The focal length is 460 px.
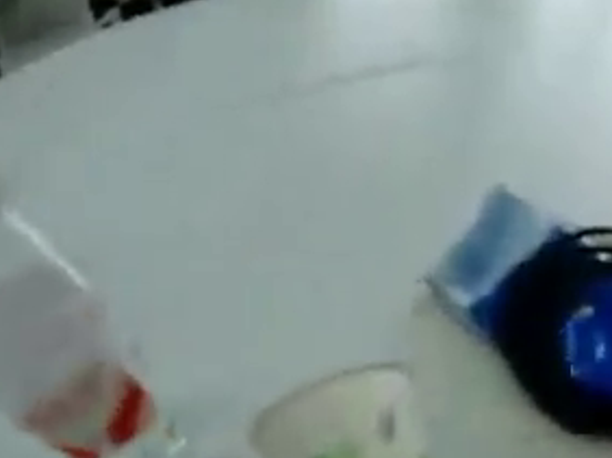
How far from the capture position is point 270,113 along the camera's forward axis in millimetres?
444

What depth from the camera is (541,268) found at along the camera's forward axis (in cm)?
21.8

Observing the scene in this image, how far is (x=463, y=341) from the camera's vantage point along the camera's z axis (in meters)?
0.23

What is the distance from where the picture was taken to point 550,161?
0.36 metres

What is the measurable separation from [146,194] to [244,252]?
12.2 cm

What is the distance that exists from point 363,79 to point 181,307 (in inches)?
13.17

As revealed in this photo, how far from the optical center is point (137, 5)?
2.07 metres

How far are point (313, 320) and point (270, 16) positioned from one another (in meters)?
0.64

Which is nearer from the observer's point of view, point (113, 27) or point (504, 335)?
point (504, 335)

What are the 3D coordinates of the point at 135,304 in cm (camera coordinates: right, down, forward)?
(-11.1, 4.2, 27.8)

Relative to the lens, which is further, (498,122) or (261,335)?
(498,122)

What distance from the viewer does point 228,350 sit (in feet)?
0.81

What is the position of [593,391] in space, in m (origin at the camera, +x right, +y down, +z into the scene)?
(0.136, 0.076, 0.179)

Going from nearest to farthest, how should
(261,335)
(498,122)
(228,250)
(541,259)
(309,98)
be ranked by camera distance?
(541,259), (261,335), (228,250), (498,122), (309,98)

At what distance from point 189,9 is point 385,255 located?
794 millimetres

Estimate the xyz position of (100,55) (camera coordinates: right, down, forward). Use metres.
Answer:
(-0.374, -0.307, 0.709)

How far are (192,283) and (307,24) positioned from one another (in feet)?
1.72

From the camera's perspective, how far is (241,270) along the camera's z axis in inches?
11.40

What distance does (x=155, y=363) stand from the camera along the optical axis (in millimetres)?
244

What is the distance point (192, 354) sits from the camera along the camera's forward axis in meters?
0.25

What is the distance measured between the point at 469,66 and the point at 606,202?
282 mm

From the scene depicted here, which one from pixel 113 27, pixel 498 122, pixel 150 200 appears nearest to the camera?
pixel 150 200

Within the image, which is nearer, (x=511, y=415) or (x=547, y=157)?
(x=511, y=415)
